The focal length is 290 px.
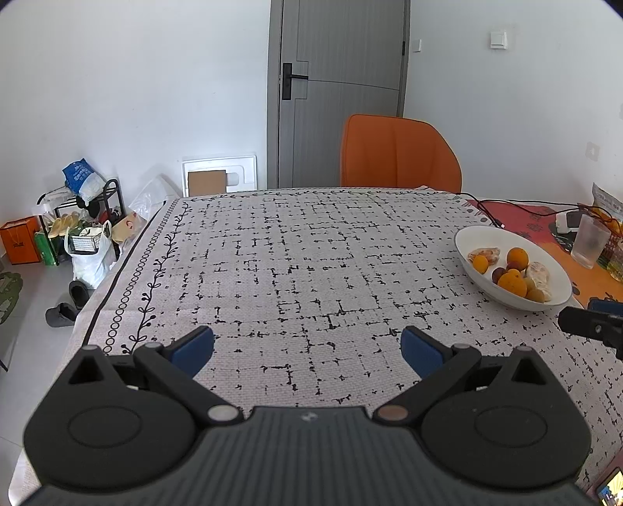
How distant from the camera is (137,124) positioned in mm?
1407

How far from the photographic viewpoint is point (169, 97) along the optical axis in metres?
1.376

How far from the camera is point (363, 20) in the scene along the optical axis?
130.3 cm

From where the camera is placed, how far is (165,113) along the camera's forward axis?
1424 millimetres

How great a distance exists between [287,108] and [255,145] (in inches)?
11.86

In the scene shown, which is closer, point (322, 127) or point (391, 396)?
point (391, 396)

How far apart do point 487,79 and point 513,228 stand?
2.860 feet

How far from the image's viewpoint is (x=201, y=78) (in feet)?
4.471

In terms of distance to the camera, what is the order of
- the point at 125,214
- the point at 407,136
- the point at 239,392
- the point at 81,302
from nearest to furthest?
the point at 239,392, the point at 407,136, the point at 81,302, the point at 125,214

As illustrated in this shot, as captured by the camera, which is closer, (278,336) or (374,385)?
(374,385)

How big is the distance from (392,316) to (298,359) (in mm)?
117

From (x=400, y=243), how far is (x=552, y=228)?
1.790ft

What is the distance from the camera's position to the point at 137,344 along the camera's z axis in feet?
0.800

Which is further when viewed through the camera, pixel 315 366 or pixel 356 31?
pixel 356 31

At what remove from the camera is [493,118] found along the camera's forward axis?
3.113ft

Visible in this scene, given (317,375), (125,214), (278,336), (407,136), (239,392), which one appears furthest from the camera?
(125,214)

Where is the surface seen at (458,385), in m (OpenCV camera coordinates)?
(0.044, 0.037, 0.071)

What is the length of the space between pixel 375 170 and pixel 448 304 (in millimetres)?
629

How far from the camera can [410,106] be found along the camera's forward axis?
1.582 metres

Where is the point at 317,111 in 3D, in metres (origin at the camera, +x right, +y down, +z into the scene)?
(0.052, -0.904, 1.597)

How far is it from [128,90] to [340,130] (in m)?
1.375

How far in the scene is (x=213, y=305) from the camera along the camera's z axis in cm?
30.0

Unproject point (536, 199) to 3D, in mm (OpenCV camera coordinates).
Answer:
(845, -226, 813)
